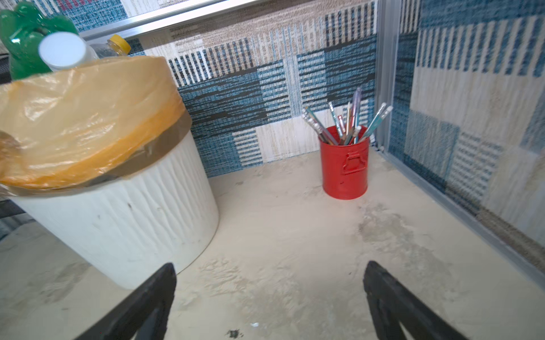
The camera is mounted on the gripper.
**Question:** What lateral offset do the fingertips have to make up to be aligned with the bottle at pixel (65, 51)? Tell me briefly.
**Answer:** Just about 0.192 meters left.

**Question:** vertical distance from gripper axis to the bottle at pixel (65, 51) (gripper frame)? Answer in a sentence.
**Answer:** Nudge it 0.099 meters up.

